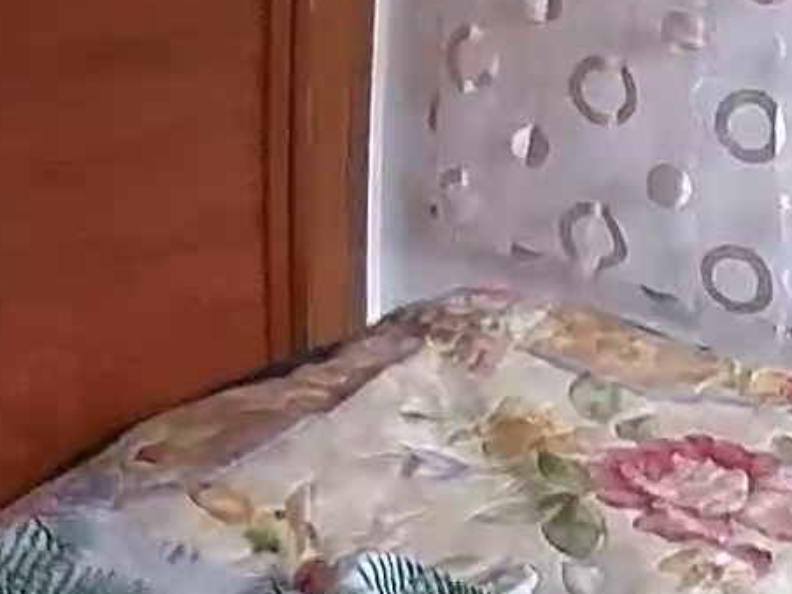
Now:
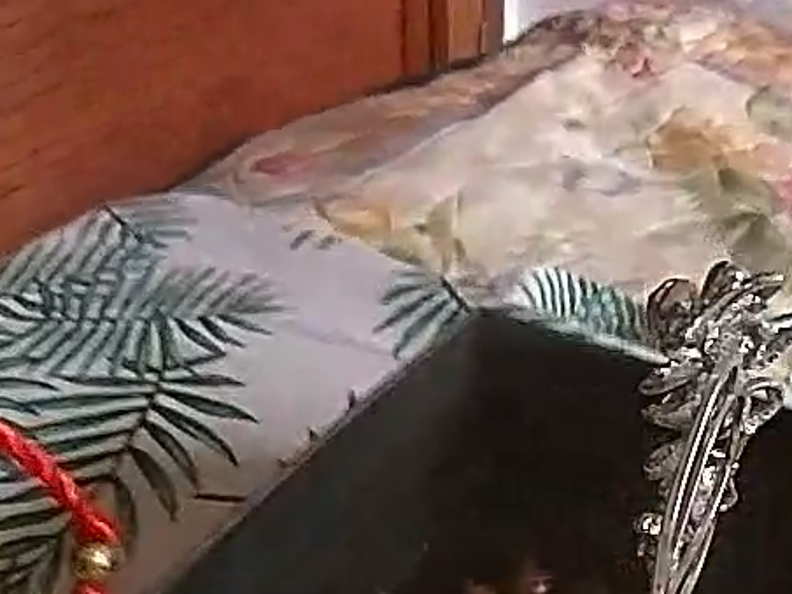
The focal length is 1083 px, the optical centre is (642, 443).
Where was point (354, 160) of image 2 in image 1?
[222, 450]
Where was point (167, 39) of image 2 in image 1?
[63, 332]
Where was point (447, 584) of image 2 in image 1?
out of view
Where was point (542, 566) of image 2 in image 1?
out of view
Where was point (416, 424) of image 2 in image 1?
out of view
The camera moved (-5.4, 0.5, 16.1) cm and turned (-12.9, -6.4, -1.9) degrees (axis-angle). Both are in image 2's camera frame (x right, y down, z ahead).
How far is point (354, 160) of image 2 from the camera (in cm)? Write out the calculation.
Same point in image 1: (222, 450)
Lens distortion: too large to triangulate
Depth ≈ 96.2 cm
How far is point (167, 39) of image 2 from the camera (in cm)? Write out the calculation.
Same point in image 1: (63, 332)
Lens distortion: too large to triangulate
Depth ≈ 95.2 cm
